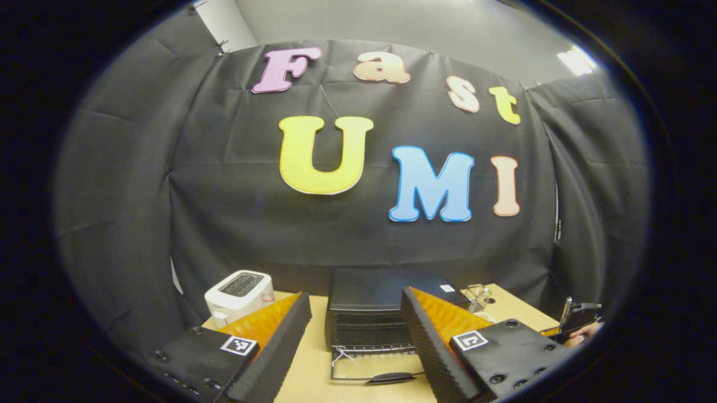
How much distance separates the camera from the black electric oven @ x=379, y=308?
About 37.3 cm.
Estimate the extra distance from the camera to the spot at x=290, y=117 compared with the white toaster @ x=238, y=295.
The spot at x=290, y=117 sits 30.4 cm further back.
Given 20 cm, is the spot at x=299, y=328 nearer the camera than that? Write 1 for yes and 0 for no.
1
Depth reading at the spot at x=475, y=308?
Maybe 53.0 cm.
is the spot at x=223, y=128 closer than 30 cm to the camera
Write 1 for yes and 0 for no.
0
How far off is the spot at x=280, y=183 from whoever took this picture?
About 68.7 cm.
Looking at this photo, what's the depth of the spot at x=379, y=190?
Roughly 72.7 cm.
